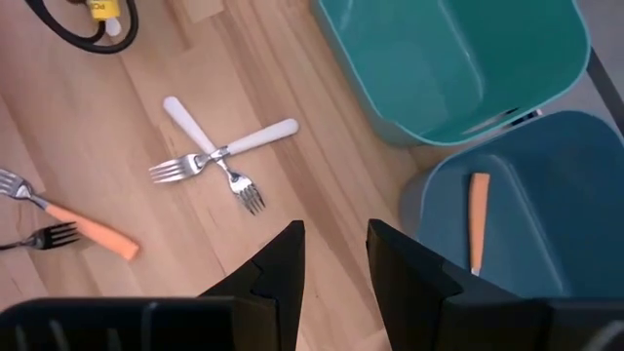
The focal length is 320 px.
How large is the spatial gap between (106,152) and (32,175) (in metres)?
0.086

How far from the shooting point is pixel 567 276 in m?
0.363

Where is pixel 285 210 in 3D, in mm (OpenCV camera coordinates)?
(-28, 37, 365)

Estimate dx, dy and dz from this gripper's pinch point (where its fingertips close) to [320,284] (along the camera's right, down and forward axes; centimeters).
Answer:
(0.2, 10.3, 25.3)

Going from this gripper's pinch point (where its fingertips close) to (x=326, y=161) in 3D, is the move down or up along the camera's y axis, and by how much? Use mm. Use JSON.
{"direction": "up", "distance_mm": 38}

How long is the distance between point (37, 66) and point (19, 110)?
0.180ft

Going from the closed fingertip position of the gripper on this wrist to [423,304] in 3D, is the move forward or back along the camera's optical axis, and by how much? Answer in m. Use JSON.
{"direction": "back", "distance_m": 0.042}

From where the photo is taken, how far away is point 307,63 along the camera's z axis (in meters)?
0.377

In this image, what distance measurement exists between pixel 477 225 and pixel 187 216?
0.333 metres

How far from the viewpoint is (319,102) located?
0.375 m

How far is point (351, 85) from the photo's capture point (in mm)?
357

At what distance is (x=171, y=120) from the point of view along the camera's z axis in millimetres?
366

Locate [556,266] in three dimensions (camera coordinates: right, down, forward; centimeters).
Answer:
(29.1, 10.5, 36.9)

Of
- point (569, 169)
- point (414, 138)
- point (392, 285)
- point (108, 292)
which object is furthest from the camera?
point (108, 292)

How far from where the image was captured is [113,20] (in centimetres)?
36.9

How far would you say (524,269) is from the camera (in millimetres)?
371

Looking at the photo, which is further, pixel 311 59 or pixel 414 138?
pixel 311 59

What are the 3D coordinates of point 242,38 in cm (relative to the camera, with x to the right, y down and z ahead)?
(-8.0, -16.6, 37.6)

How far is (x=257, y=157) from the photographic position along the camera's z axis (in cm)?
36.8

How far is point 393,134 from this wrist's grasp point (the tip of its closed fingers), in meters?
0.220

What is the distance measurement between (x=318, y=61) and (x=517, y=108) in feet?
0.707

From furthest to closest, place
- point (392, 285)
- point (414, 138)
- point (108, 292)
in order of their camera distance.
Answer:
1. point (108, 292)
2. point (414, 138)
3. point (392, 285)

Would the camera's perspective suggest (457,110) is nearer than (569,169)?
No

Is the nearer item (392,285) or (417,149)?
(392,285)

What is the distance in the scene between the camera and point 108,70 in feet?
1.202

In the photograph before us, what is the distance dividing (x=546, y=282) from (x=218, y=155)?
41.1 cm

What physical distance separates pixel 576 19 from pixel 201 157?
0.381 meters
